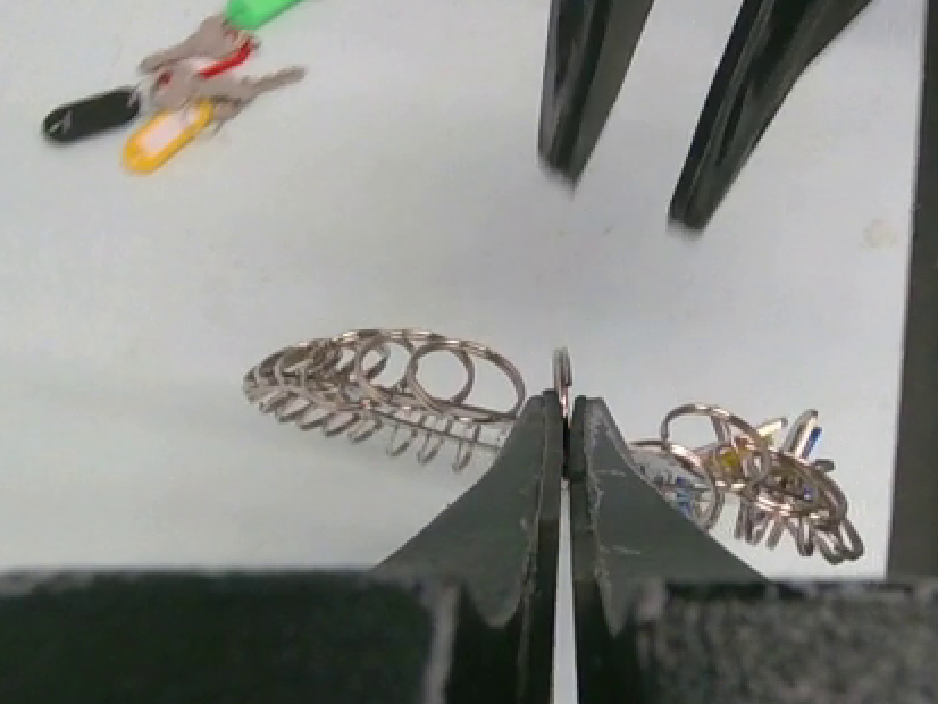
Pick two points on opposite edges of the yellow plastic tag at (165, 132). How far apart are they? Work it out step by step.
Physical size ≈ 4.7 cm
Edges: (126, 167), (202, 102)
Apparent size = √((202 - 126)² + (167 - 102)²) = 100 px
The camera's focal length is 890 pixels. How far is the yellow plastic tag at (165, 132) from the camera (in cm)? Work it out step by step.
Depth = focal length · physical size / apparent size = 890 · 4.7 / 100 = 41.8 cm
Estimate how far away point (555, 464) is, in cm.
11.2
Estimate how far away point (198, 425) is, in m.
0.381
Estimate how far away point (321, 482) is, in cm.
37.2
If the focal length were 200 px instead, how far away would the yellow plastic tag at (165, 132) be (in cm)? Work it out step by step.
Depth = focal length · physical size / apparent size = 200 · 4.7 / 100 = 9.4 cm
